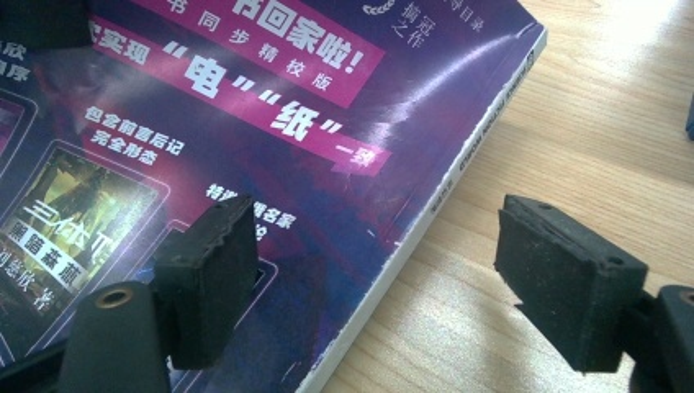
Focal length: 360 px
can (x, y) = can not found
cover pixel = (270, 123)
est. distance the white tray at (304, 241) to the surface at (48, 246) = can't see any white tray
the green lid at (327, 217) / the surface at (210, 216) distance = green lid not visible
